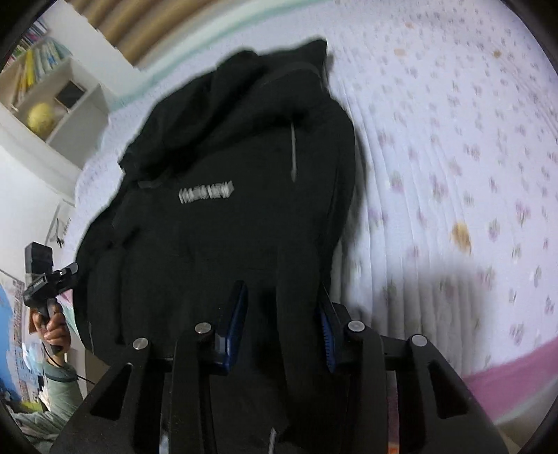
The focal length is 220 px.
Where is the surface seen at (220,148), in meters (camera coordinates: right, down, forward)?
(-0.079, -0.114, 0.259)

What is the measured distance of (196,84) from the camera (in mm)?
258

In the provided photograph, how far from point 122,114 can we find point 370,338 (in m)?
1.41

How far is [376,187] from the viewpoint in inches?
6.18

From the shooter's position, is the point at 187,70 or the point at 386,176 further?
the point at 187,70

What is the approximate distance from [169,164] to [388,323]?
34.4cm

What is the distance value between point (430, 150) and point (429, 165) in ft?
0.06

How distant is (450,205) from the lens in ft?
0.41

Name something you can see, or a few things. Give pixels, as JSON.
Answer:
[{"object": "yellow ball", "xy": [42, 117]}, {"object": "white chest logo", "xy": [206, 192]}]

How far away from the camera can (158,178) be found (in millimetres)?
315

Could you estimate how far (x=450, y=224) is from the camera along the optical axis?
12.0 centimetres

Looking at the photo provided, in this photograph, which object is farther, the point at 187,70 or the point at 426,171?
the point at 187,70

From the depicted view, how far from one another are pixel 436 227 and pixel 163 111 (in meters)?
0.40

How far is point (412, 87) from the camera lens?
18.0 centimetres

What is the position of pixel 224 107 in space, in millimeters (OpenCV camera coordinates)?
(-75, -172, 246)

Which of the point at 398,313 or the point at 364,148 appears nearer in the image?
the point at 398,313

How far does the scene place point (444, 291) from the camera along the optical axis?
0.11 metres

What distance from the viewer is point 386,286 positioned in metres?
0.13
